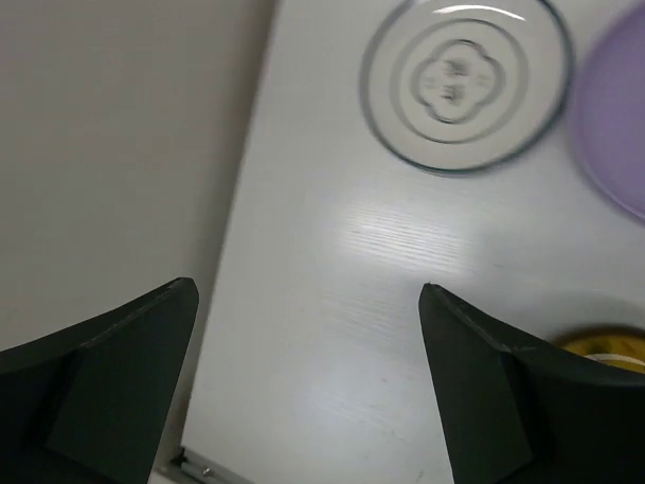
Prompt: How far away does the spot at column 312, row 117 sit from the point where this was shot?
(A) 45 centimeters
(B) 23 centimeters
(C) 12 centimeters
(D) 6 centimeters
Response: (A)

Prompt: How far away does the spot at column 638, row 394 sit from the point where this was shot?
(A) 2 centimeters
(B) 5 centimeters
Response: (B)

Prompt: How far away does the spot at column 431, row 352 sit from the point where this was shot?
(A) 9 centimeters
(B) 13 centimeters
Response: (B)

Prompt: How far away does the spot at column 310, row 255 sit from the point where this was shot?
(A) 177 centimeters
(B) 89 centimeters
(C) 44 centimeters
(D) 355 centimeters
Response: (C)

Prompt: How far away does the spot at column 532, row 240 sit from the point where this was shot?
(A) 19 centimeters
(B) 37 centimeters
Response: (B)

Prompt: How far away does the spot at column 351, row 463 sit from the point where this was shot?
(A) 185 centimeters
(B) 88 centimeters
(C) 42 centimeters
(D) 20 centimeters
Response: (C)

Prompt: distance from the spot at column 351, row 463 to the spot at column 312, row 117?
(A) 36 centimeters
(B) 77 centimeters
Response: (A)

